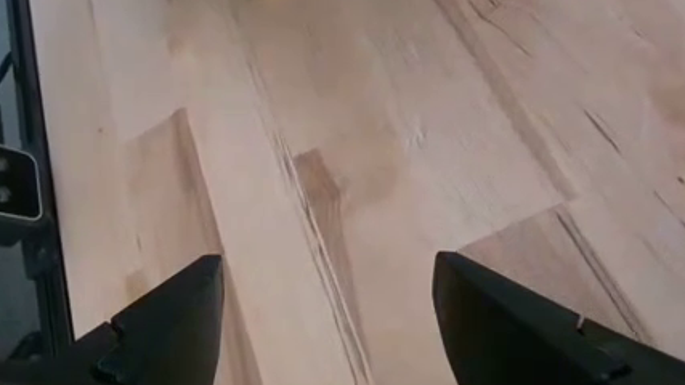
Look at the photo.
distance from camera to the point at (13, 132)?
Estimated at 29.6 cm.

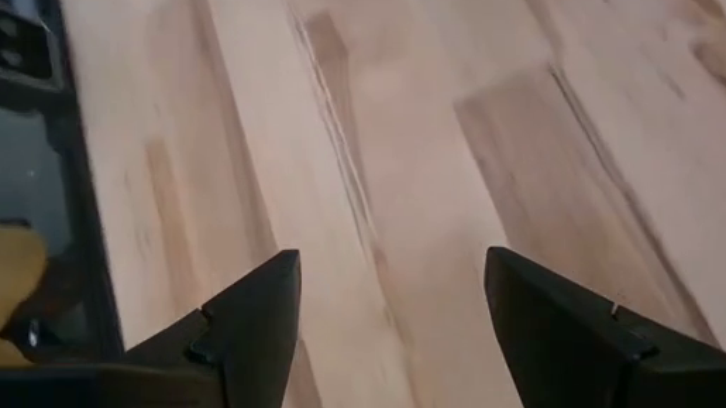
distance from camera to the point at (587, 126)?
Estimated at 15.4 cm.

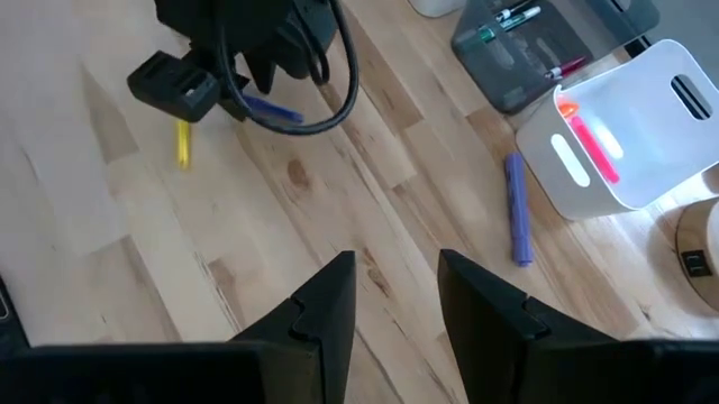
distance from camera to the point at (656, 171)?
Estimated at 42.8 cm.

